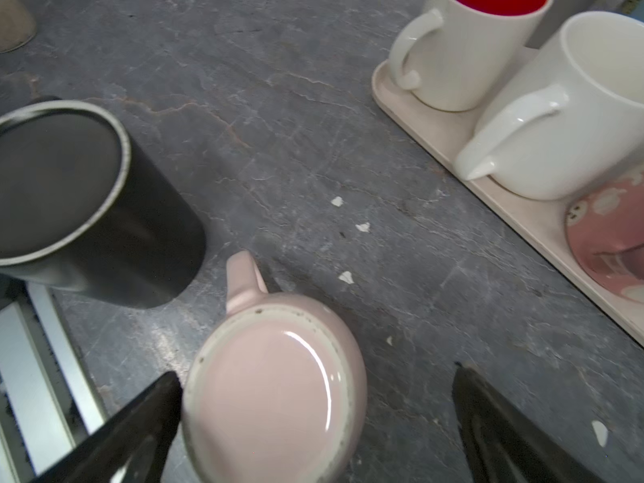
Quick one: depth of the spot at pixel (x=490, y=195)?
Its depth is about 22 centimeters.
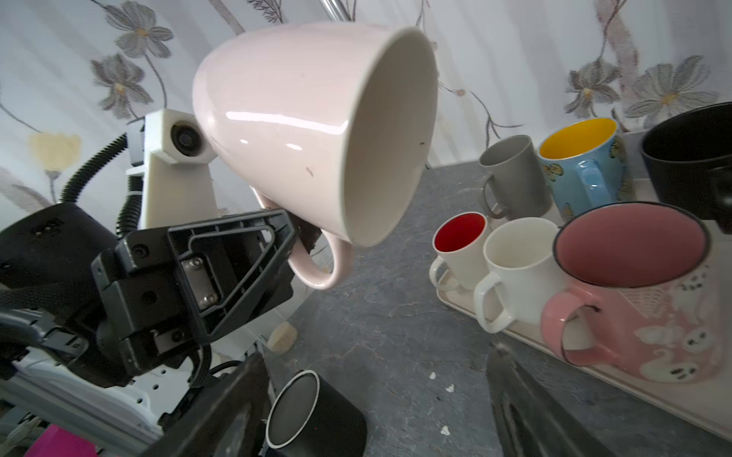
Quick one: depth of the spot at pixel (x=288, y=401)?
Its depth is about 32 centimeters.
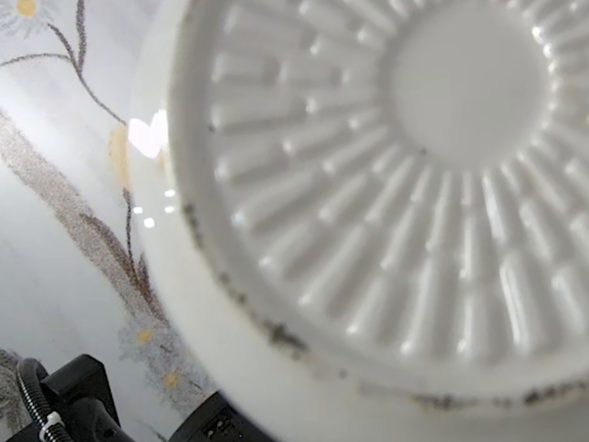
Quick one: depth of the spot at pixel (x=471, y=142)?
Its depth is about 7 centimeters.
